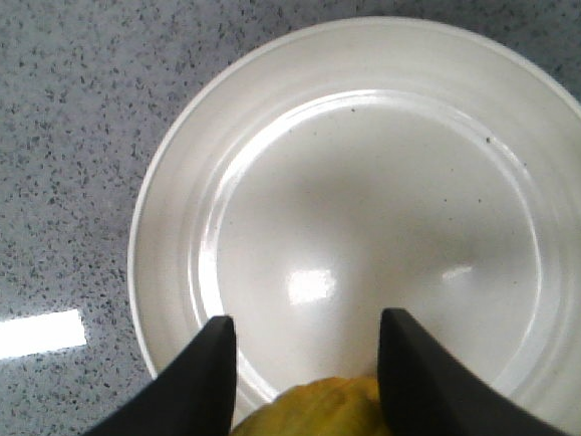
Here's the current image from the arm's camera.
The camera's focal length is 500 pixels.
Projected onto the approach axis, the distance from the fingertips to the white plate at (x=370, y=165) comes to 94 mm.
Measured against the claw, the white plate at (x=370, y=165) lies right.
